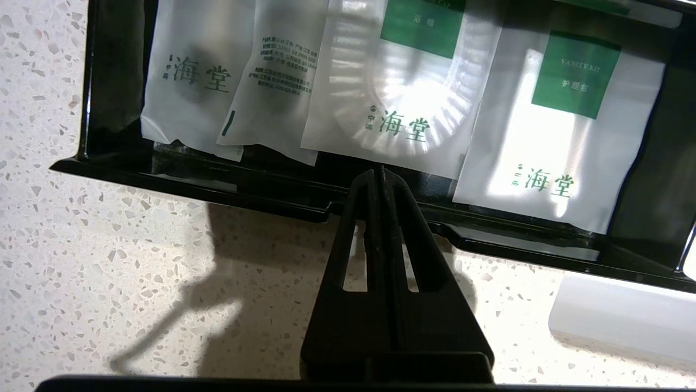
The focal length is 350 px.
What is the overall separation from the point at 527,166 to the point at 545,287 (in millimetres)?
78

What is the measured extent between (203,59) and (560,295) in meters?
0.199

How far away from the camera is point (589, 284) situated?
0.180 metres

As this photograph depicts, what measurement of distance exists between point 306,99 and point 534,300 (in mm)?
150

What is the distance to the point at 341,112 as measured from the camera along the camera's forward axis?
131 millimetres

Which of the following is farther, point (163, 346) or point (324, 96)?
point (163, 346)

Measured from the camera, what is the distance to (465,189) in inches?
5.56

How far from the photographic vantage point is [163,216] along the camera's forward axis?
16.5 cm

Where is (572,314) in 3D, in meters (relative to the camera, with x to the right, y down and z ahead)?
(0.117, 0.058, 0.183)

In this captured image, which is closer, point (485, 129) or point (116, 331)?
point (485, 129)

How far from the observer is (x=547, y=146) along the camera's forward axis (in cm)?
13.4

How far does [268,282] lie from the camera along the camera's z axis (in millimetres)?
173

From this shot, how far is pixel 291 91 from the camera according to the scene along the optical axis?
12.9cm

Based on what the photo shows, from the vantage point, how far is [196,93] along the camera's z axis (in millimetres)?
135

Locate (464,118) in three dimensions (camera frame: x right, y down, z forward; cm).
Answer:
(4.4, -3.2, 13.4)

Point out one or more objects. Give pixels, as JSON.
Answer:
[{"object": "drawer", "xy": [206, 182]}]

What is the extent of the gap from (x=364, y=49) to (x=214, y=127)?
0.065 meters

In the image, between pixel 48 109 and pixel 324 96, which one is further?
pixel 48 109
